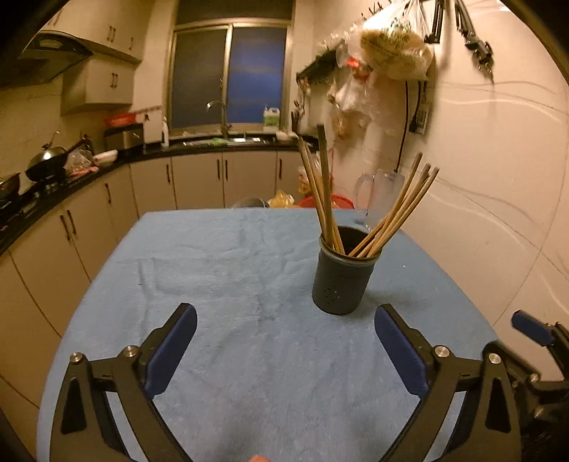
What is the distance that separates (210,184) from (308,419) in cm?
147.9

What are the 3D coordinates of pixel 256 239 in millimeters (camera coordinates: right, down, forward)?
(-57, -9, 436)

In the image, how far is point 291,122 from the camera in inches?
65.99

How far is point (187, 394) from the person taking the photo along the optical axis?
6.62 inches

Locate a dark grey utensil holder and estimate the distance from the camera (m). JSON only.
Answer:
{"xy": [344, 274], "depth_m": 0.247}

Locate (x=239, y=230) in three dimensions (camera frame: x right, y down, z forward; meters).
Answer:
(-0.097, -0.029, 0.463)

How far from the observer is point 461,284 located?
0.42m

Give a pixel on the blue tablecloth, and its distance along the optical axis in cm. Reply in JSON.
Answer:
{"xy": [231, 270], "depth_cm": 35.0}

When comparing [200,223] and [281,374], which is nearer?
[281,374]

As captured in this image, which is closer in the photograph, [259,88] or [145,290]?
[145,290]

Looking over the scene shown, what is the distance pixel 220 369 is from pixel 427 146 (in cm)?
73.5

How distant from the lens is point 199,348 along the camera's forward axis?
8.69 inches

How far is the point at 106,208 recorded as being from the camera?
0.97 m

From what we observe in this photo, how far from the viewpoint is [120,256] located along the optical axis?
344mm

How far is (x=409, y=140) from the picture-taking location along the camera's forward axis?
1.924ft

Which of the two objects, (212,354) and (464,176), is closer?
(212,354)

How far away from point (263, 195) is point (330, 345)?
1378 mm

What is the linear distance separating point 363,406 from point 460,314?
0.833ft

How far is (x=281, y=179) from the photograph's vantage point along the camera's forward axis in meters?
1.47
